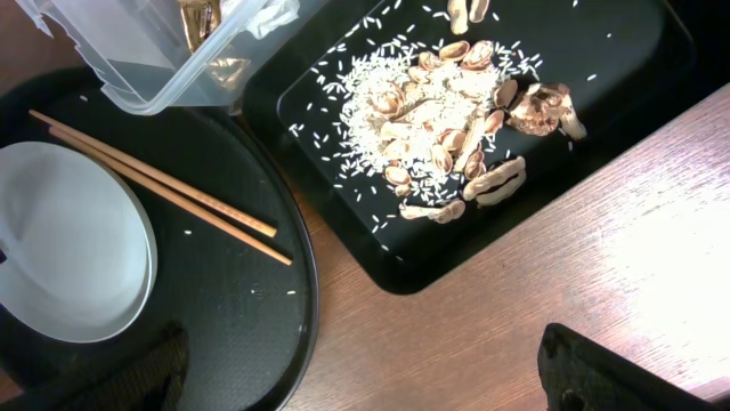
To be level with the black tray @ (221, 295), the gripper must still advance 196 millimeters.
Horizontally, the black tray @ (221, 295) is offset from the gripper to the left.
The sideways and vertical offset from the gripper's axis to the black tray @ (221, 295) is 127 millimeters to the left and 141 millimeters down.
